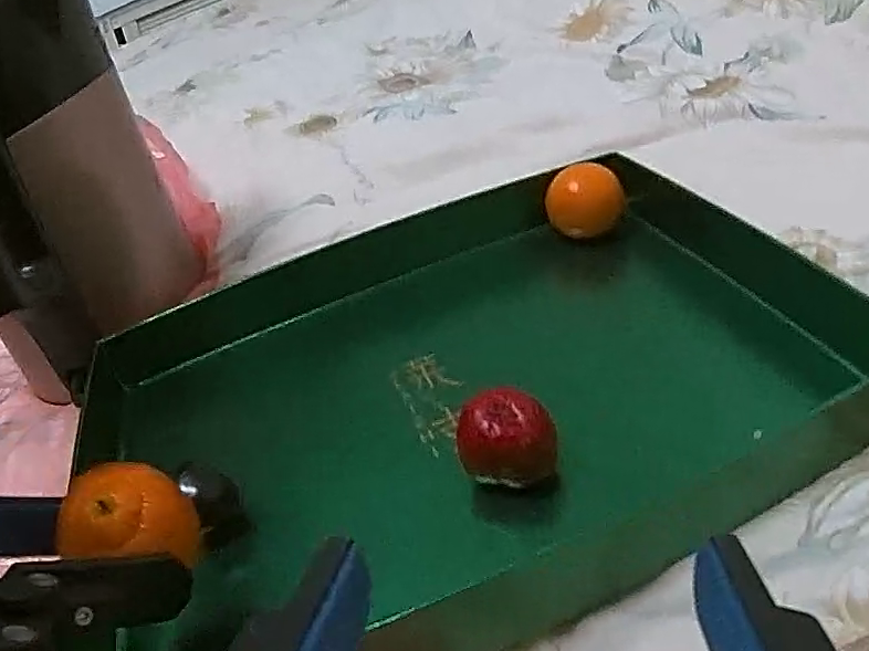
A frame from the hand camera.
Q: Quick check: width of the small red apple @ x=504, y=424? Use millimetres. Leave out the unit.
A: 32
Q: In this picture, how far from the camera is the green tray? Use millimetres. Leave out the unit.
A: 261
